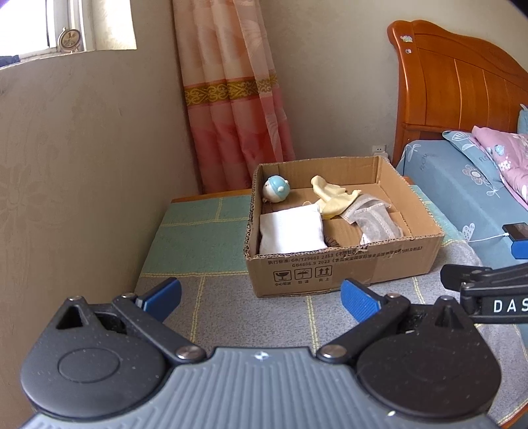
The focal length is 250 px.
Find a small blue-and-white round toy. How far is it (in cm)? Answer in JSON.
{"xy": [276, 193], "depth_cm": 42.8}
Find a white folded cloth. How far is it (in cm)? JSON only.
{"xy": [290, 233], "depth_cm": 35.9}
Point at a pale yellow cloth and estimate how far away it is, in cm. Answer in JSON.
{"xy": [330, 198], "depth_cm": 40.9}
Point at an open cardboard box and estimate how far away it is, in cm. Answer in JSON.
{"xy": [343, 267], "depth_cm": 27.6}
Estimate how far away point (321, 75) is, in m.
0.989
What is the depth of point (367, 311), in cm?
9.9
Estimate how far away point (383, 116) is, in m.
1.099
